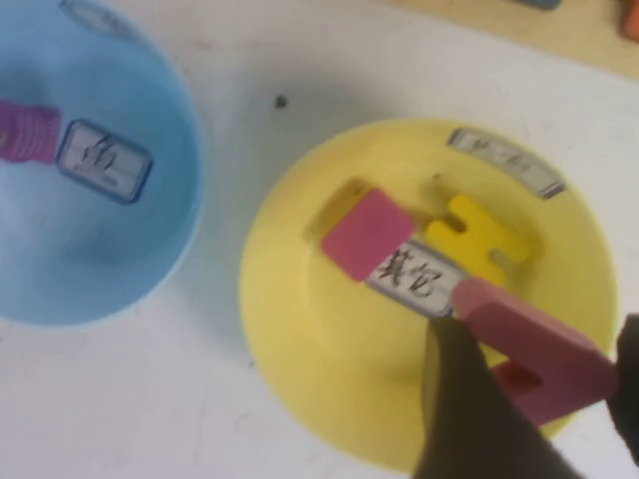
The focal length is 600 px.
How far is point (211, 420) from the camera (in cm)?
26.2
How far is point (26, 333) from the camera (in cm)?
27.0
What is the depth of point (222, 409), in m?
0.260
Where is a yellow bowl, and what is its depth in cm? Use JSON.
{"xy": [337, 348], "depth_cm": 24.4}
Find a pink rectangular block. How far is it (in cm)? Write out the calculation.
Pixel: (375, 227)
Edge pixels: (338, 265), (397, 205)
Apparent span = √((397 − 338)² + (265 − 205)²) = 84 px
Real span ≈ 3.1 cm
Depth = focal length × real span / apparent span = 600 × 3.1 / 84 = 22.1 cm
